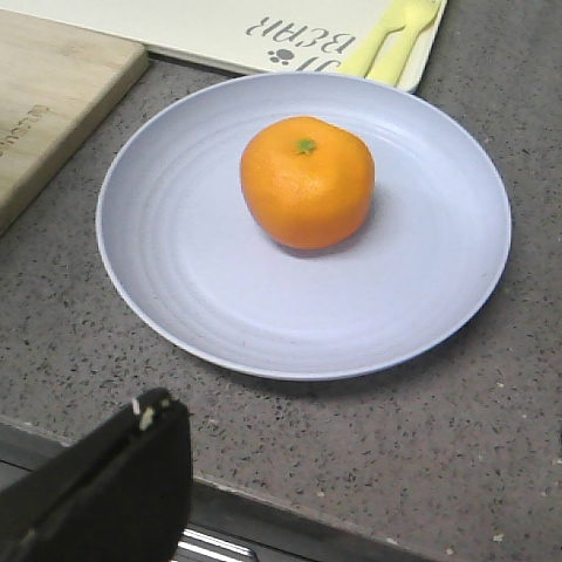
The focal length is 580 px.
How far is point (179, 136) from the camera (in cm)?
35.9
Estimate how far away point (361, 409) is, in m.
0.281
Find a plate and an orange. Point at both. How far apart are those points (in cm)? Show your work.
Plate: at (262, 309), depth ≈ 30.7 cm
Orange: at (307, 170), depth ≈ 29.5 cm
Difference across the image ≈ 7.6 cm
Depth difference = 30.7 - 29.5 = 1.2 cm
Total distance = √(difference across the image² + depth difference²) = √(7.6² + 1.2²) = 7.7 cm
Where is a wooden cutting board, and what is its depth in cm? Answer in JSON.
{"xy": [59, 75], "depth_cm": 39.0}
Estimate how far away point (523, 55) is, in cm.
47.2
